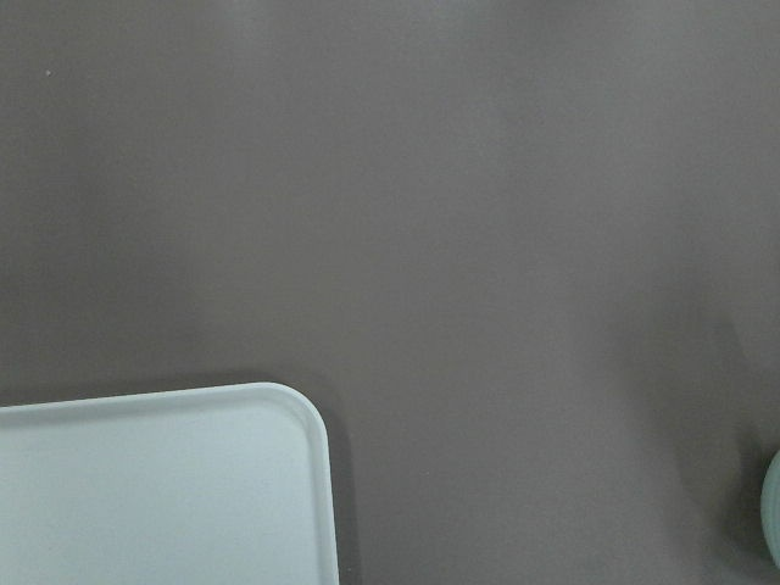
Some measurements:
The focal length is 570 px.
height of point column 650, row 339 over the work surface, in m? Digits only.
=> 0.000
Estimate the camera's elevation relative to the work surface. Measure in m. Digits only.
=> 0.324
